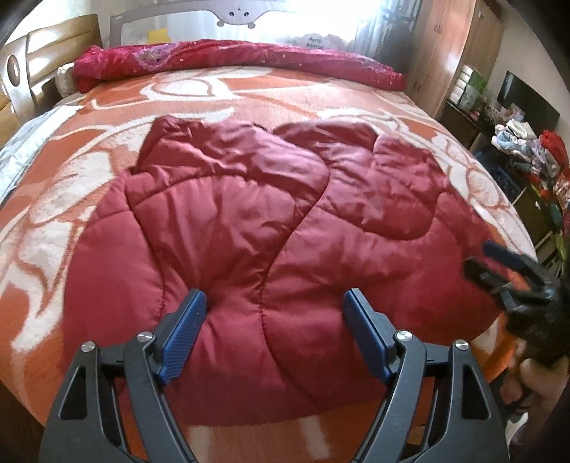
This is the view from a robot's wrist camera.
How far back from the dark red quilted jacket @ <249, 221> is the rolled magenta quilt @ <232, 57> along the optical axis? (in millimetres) roughly 589 millimetres
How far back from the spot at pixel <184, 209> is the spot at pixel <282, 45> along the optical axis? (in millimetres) roughly 671 millimetres
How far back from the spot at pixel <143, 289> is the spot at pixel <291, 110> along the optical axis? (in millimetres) roughly 374 millimetres
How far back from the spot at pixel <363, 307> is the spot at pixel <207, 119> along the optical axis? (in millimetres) roughly 315 millimetres
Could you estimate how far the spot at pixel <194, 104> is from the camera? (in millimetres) roughly 453 millimetres
